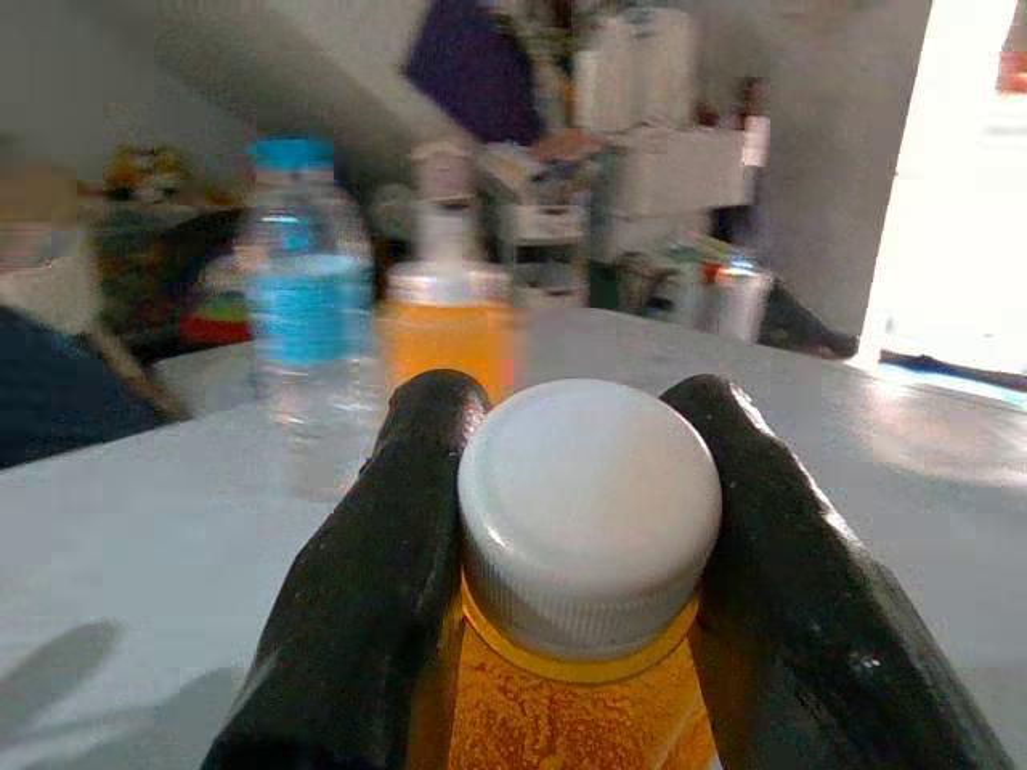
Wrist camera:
Could you tell me how far apart the white cap @ (589, 485) and the bottle @ (300, 247) really are, in cm? Answer: about 32.0cm
Could you check which is nearer to the camera, the white cap @ (589, 485) or the bottle @ (300, 247)? Answer: the white cap
In this image, is the white cap @ (589, 485) narrower than 4.1cm? (yes/no) Answer: yes
